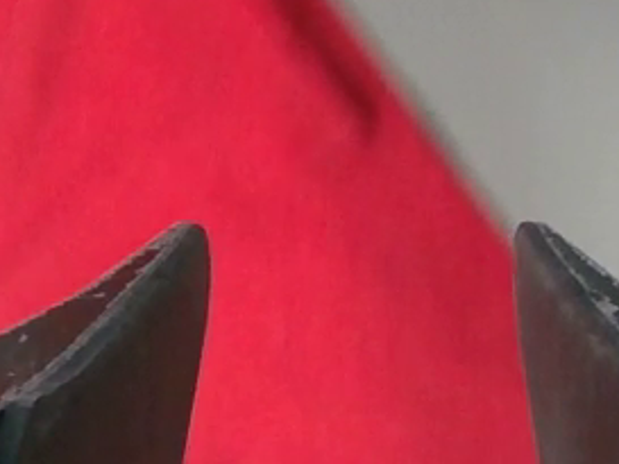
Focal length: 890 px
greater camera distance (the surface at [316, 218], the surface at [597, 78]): the surface at [316, 218]
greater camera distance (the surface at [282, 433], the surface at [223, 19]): the surface at [282, 433]
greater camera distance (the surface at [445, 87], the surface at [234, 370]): the surface at [234, 370]
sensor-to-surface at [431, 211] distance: 26.6cm
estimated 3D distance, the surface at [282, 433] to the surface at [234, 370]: 2.9cm
